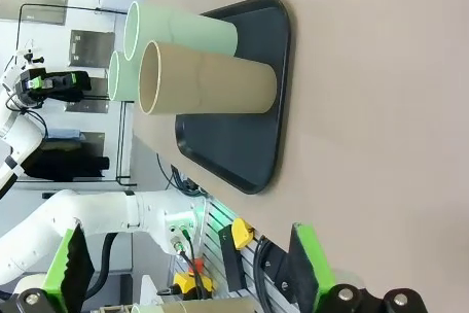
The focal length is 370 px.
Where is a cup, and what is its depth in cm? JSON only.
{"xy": [184, 80], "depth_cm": 39.7}
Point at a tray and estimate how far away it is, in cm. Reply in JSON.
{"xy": [235, 146], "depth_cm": 55.0}
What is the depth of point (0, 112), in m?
0.93
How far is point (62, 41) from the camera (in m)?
4.04
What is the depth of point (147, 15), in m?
0.48
